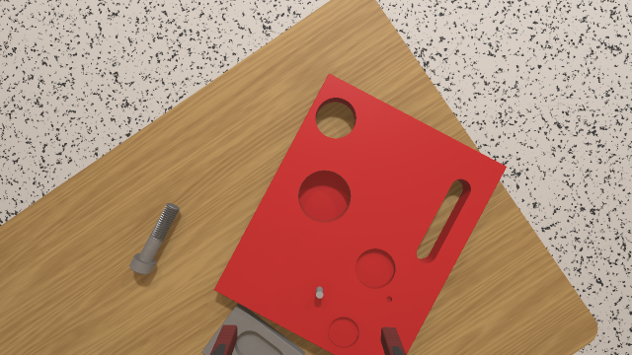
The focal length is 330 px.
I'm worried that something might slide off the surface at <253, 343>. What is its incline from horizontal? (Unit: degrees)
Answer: 0
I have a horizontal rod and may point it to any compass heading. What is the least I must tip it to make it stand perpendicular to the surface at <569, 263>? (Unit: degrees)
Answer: 90
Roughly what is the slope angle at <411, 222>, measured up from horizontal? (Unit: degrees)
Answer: 0
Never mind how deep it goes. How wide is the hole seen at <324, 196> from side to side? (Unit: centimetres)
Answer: 4
